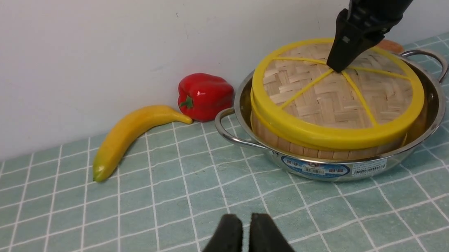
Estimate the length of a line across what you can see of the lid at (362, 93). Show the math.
Actual span ≈ 21.9 cm
Edge pixels: (252, 92), (423, 95)
Span in the image = sqrt((423 - 252)^2 + (95 - 92)^2) = 171 px
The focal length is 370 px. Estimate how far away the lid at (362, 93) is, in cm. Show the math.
Distance from the camera = focal length * actual span / span in the image = 370 * 21.9 / 171 = 47.4 cm
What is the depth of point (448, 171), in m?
0.482
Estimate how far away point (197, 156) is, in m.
0.568
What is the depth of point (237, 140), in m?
0.472
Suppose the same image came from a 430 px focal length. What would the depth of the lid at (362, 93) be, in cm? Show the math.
Distance from the camera = focal length * actual span / span in the image = 430 * 21.9 / 171 = 55.1 cm
